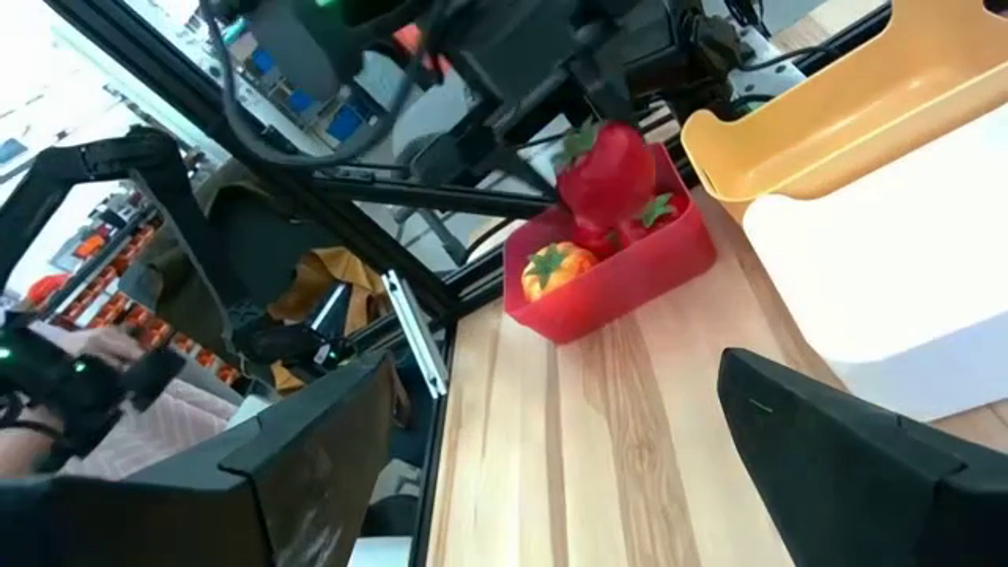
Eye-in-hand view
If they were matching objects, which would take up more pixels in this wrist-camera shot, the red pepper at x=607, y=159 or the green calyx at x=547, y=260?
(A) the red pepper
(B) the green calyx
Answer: (A)
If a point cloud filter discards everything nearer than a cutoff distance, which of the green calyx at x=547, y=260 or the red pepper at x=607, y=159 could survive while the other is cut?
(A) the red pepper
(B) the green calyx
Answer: (B)
